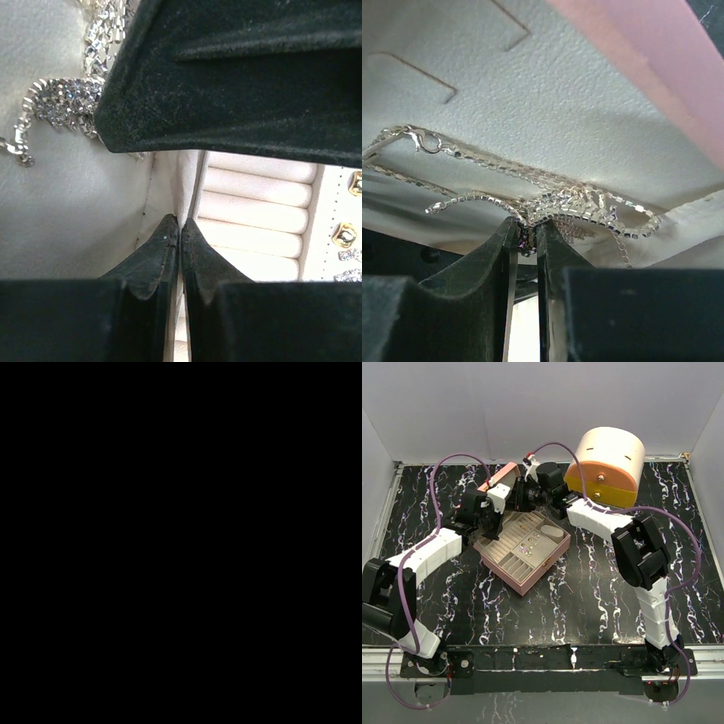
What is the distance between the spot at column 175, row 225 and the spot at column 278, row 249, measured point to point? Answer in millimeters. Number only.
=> 71
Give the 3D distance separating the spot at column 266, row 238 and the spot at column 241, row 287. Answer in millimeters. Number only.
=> 144
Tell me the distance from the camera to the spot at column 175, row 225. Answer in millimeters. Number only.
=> 127
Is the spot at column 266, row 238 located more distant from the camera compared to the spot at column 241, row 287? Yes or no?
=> yes
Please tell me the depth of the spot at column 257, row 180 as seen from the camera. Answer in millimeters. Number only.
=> 171
